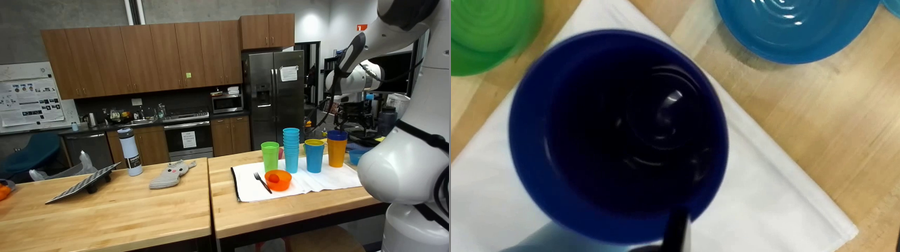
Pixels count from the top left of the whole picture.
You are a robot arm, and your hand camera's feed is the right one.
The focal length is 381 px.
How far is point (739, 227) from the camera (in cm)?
35.8
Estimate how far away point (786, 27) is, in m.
0.312
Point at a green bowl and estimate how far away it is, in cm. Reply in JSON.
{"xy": [471, 22], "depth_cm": 30.4}
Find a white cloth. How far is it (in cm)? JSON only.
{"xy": [768, 220], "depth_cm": 35.5}
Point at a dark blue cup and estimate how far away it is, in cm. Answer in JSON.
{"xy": [617, 88], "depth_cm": 26.1}
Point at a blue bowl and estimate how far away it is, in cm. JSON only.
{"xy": [794, 32], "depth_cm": 31.2}
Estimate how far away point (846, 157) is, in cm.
34.2
